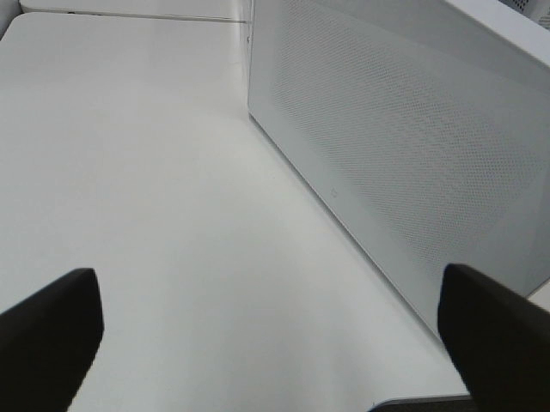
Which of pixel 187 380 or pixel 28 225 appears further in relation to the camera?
pixel 28 225

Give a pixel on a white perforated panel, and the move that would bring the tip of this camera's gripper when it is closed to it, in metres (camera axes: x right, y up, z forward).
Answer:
(405, 146), offset (0.096, 0.062, 0.188)

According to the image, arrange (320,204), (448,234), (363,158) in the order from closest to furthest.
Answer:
1. (448,234)
2. (363,158)
3. (320,204)

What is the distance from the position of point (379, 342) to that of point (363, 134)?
17.8cm

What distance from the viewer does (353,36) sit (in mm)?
317

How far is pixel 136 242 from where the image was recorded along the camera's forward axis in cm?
40.6

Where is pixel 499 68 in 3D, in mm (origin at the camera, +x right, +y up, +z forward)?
(119, 63, 224)

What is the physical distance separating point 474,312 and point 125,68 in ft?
1.87

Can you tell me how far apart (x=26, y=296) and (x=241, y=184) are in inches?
8.79

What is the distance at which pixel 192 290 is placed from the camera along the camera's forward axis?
37.9cm

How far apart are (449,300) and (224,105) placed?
46.6 centimetres

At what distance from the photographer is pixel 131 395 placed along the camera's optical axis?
0.32 m

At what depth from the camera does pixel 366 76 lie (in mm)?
319

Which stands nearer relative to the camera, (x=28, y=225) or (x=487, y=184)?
(x=487, y=184)

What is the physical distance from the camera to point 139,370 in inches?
13.08

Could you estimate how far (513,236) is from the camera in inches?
10.04

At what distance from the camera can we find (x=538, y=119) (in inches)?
8.53

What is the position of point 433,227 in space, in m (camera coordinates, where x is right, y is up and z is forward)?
(0.118, -0.029, 0.313)
